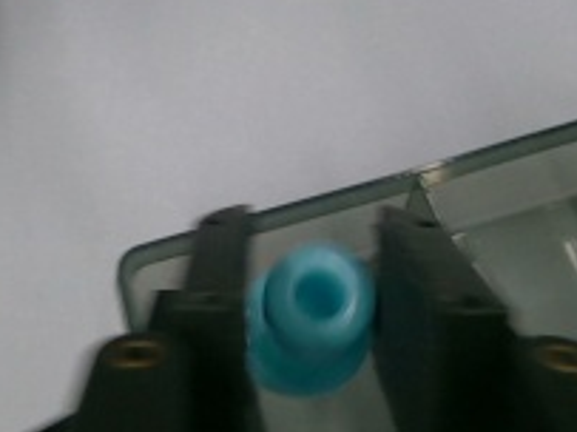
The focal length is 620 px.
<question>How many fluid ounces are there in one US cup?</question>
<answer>8 fluid ounces</answer>
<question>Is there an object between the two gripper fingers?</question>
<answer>Yes, there is one.</answer>
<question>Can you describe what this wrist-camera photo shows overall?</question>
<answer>Dark gripper fingers are on either side of a rounded object with a hollow in its top. Below them is a greyish container with a raised rim and a divider, resting on a pale surface. The picture is rather blurry.</answer>
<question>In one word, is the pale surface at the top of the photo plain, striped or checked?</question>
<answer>Plain</answer>
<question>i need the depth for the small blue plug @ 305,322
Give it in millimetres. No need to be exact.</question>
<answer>roughly 88 millimeters</answer>
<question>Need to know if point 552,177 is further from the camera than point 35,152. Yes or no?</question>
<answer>no</answer>
